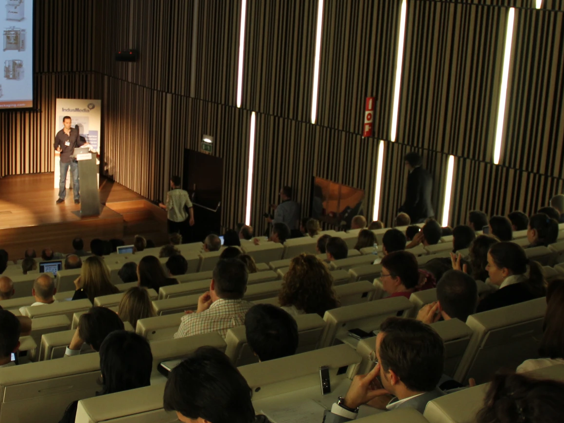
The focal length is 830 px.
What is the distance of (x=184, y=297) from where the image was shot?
16.8 feet

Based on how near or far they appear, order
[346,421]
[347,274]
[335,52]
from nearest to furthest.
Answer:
[346,421], [347,274], [335,52]

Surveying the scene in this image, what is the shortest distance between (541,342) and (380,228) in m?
5.85

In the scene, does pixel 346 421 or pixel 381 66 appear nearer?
pixel 346 421

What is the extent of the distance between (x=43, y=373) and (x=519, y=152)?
23.4ft

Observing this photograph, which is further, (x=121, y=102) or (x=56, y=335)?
(x=121, y=102)

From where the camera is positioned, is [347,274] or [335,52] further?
[335,52]

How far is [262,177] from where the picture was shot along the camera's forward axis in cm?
1272

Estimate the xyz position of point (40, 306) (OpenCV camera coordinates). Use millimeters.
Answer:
(-1461, 577, 4970)

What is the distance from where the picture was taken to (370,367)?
3024mm

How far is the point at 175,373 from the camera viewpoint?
238cm

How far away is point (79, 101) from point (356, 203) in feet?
22.2

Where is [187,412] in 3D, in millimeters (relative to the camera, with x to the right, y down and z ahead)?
(-264, 559, 2344)

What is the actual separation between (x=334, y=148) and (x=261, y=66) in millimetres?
2022

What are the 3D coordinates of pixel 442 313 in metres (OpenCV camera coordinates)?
(0.74, 0.48, 4.07)

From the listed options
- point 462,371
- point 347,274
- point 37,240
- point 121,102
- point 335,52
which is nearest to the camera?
point 462,371

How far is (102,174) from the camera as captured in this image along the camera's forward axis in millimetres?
16795

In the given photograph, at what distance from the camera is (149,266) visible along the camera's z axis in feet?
19.0

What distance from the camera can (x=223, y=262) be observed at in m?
4.12

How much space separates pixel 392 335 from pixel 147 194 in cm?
1318

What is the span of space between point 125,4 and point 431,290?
12.6 meters

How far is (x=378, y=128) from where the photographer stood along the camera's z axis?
425 inches

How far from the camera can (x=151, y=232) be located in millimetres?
14527
